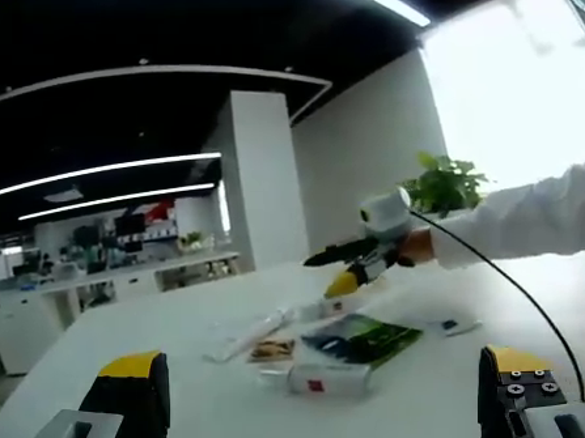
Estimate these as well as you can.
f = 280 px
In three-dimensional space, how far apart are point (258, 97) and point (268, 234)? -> 1.6 meters
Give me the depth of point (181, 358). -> 0.4 meters
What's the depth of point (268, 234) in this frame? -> 3.1 meters
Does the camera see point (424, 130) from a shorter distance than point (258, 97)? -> yes
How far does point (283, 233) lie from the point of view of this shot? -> 3.2 meters
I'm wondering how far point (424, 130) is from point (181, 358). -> 2.8 meters
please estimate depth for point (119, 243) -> 4.5 meters
